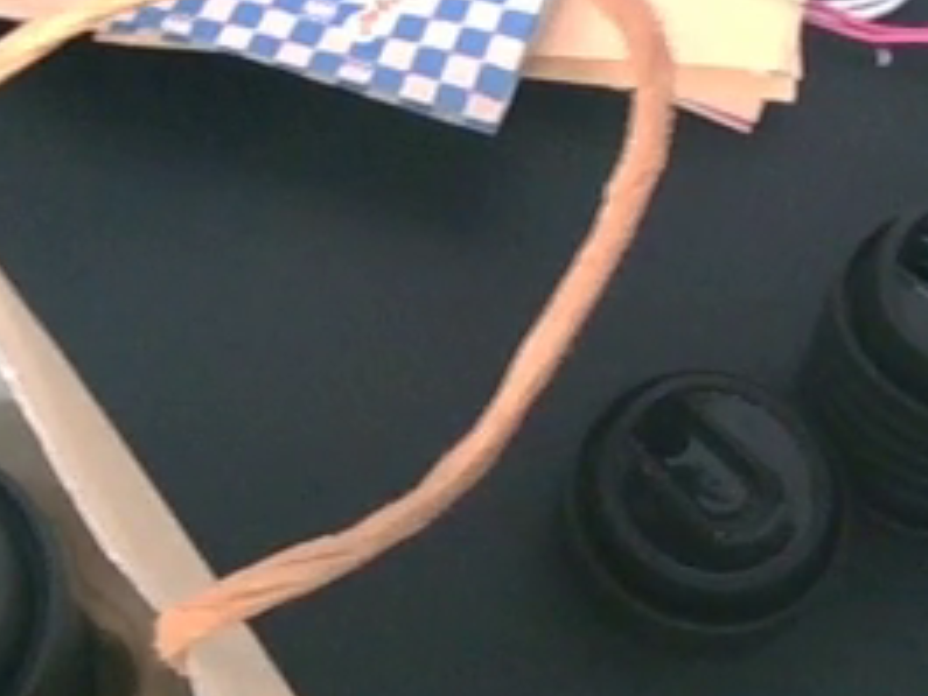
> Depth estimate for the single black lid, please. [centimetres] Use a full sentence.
The camera's distance to the single black lid comes out to 41.5 centimetres.
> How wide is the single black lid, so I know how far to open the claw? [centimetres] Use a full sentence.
The true width of the single black lid is 8.0 centimetres.
